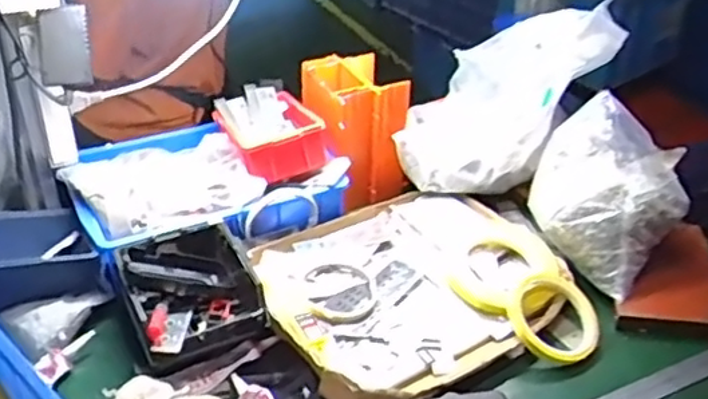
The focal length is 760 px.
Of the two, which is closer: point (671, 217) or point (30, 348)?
point (30, 348)

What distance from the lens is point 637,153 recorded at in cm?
83.2

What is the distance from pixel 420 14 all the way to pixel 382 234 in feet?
5.514

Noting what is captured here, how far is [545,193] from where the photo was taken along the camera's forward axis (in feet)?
2.815

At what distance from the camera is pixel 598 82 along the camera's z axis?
5.925ft

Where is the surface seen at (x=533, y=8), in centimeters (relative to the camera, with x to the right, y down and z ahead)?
(22.9, -24.4, 98.0)

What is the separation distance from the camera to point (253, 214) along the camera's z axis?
822 millimetres

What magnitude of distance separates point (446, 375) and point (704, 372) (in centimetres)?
23.9

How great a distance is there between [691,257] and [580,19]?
28.9cm

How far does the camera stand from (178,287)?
73.2 cm

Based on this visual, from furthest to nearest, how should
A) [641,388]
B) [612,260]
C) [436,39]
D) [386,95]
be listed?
[436,39] → [386,95] → [612,260] → [641,388]

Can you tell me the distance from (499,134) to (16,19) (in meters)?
0.532

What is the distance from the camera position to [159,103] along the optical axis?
1470mm

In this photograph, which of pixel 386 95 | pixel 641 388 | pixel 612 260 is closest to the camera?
pixel 641 388

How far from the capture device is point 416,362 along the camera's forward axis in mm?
725

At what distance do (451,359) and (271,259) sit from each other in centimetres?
22.0

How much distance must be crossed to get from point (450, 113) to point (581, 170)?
0.183 m

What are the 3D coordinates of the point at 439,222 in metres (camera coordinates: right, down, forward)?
(0.100, 0.028, 0.898)

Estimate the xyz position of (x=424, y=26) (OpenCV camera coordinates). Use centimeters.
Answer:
(23.0, -56.1, 247.9)

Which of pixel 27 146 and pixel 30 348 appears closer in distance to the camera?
pixel 30 348

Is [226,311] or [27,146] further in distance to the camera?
[27,146]

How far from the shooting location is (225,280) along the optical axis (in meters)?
0.771

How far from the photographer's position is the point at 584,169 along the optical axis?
826 millimetres
